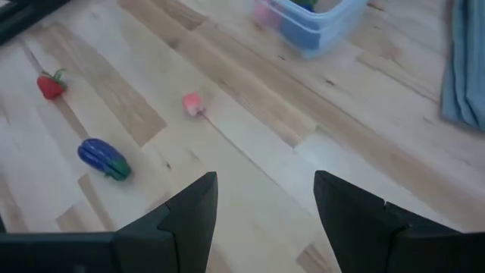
- the red strawberry at x=51, y=86 observed depth (inches): 15
- sideways move to the red strawberry at x=51, y=86 (inches; positive means right): -12
